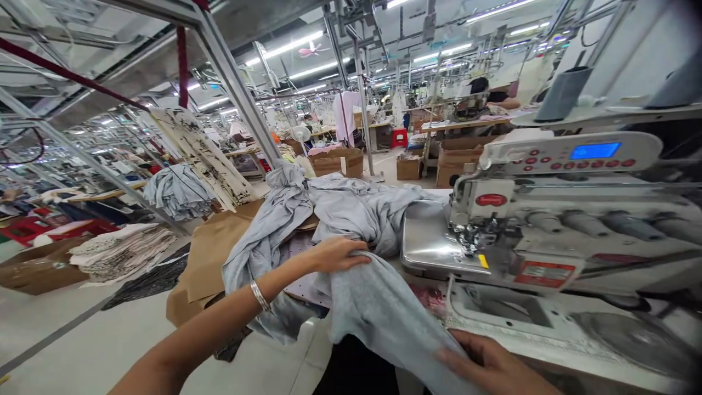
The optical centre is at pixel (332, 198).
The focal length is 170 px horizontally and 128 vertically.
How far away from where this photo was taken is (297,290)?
1.208 feet

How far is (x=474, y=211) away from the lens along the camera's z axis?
0.823 ft

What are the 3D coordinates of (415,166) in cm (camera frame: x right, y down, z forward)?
(99.3, -50.4, 206.6)

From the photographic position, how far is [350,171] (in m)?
2.16

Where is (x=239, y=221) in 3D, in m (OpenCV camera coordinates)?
(-0.350, 0.114, 0.646)

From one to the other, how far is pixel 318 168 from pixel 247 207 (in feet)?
5.19

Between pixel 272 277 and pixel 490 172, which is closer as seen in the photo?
pixel 490 172

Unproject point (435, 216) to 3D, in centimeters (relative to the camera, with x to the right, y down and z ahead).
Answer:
(22.1, 5.2, 37.2)

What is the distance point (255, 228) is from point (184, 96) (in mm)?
509

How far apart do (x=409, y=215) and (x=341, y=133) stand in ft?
10.37

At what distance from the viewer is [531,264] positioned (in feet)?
0.82

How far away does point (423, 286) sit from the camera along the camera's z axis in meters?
0.34

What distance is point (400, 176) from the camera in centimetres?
221.9

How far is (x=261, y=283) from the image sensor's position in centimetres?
26.6

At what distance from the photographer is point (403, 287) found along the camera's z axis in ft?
0.93

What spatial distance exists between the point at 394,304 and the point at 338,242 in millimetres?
160

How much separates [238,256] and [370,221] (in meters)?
0.32

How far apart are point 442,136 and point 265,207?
2118mm

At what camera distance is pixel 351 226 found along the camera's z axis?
0.37 m
